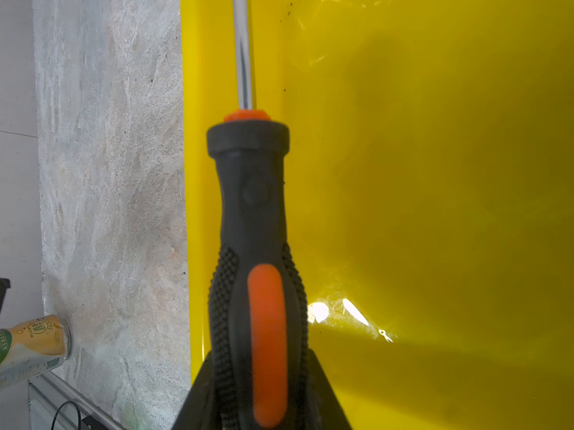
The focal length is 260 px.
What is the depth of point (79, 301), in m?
0.354
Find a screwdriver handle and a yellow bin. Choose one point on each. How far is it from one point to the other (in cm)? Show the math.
Screwdriver handle: pixel (257, 292), depth ≈ 6.6 cm
Yellow bin: pixel (455, 87), depth ≈ 11.6 cm
Offset across the image ≈ 11.1 cm
Depth offset = 11.6 − 6.6 = 5.0 cm
Straight-line distance = √(offset across the image² + depth offset²) = √(11.1² + 5.0²) = 12.2 cm
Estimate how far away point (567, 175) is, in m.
0.098
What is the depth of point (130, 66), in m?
0.268
